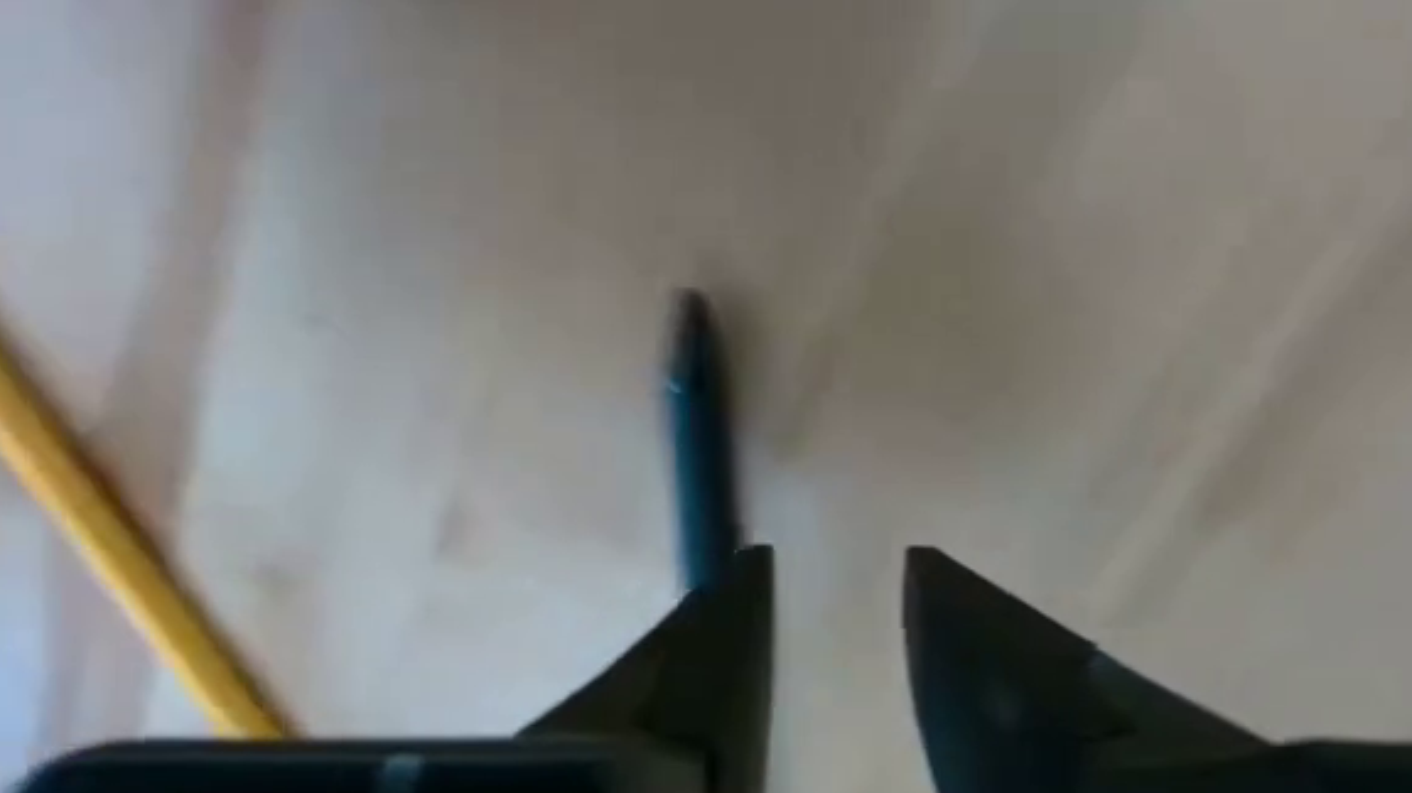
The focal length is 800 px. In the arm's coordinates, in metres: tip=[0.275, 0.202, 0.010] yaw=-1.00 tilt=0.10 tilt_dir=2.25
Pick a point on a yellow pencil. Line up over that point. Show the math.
Yellow pencil: pixel (111, 553)
Going straight down, the gripper lands at: (855, 520)
Offset right in the picture ≈ -0.132 m
Offset up in the picture ≈ -0.010 m
Picture right, in the arm's axes = (cos(yaw), sin(yaw)) = (cos(-1.00), sin(-1.00)) = (0.540, -0.841)
Picture up, in the arm's axes = (-sin(yaw), cos(yaw)) = (0.841, 0.540)
Move = offset right × picture right + offset up × picture up = -0.132 × (0.540, -0.841) + (-0.010) × (0.841, 0.540) = (-0.080, 0.106) m
Target = tip + move = (0.275, 0.202) + (-0.080, 0.106) = (0.195, 0.308) m
Length of the move = √((-0.080)² + 0.106²) = 0.133 m
Lined up already (within 0.02 m)? 0.133 ≥ 0.02, so no
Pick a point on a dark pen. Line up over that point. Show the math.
Dark pen: pixel (696, 428)
Going straight down, the gripper lands at: (855, 520)
Offset right in the picture ≈ -0.025 m
Offset up in the picture ≈ 0.015 m
Picture right, in the arm's axes = (cos(yaw), sin(yaw)) = (cos(-1.00), sin(-1.00)) = (0.540, -0.841)
Picture up, in the arm's axes = (-sin(yaw), cos(yaw)) = (0.841, 0.540)
Move = offset right × picture right + offset up × picture up = -0.025 × (0.540, -0.841) + 0.015 × (0.841, 0.540) = (-0.001, 0.029) m
Target = tip + move = (0.275, 0.202) + (-0.001, 0.029) = (0.274, 0.231) m
Length of the move = √((-0.001)² + 0.029²) = 0.029 m
Lined up already (within 0.02 m)? 0.029 ≥ 0.02, so no
